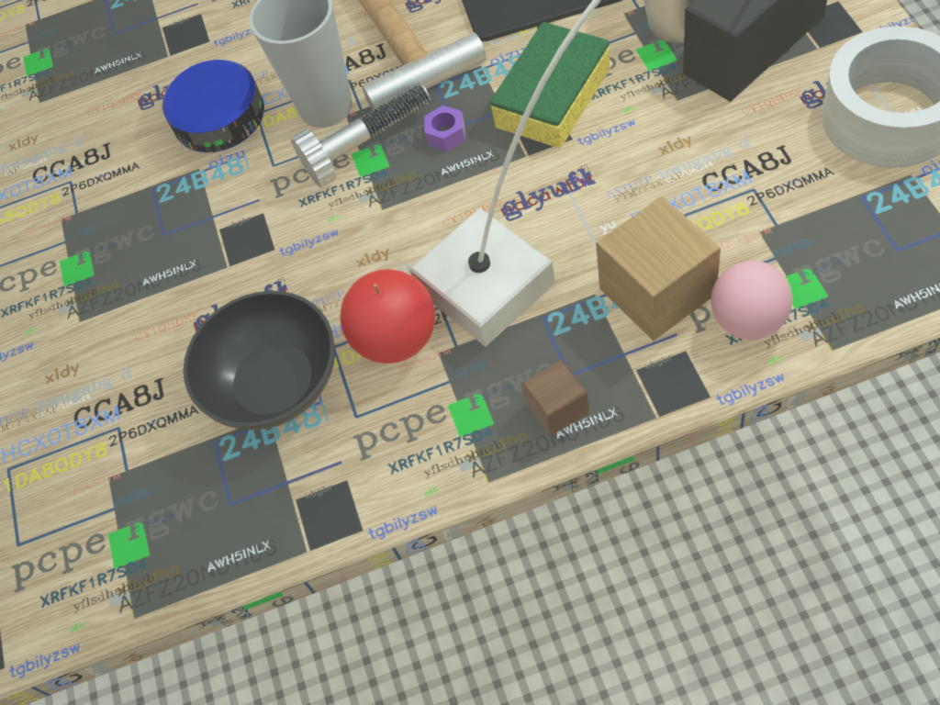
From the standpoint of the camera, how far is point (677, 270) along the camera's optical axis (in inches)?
30.49

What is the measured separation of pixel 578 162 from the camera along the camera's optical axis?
3.000 ft

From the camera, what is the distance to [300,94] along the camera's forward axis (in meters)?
0.934

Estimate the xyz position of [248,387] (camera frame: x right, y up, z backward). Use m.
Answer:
(-0.170, -0.027, -0.847)

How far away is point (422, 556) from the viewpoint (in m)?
1.497

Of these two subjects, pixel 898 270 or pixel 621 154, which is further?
pixel 621 154

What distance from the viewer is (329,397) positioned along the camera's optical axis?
837 millimetres

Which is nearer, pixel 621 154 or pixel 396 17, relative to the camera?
pixel 621 154

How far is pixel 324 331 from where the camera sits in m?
0.835

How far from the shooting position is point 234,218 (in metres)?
0.938

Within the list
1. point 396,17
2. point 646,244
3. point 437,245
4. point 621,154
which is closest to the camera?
point 646,244

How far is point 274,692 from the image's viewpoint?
56.48 inches

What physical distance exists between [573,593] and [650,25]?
2.516ft

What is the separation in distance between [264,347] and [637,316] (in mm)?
290

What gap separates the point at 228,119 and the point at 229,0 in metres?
0.192

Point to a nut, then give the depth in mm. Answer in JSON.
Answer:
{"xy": [443, 120], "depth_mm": 949}

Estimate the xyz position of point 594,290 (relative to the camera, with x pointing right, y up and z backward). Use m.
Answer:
(0.096, 0.048, -0.850)

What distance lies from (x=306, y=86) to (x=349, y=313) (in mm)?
233

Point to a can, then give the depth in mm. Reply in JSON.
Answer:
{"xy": [213, 106], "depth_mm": 959}
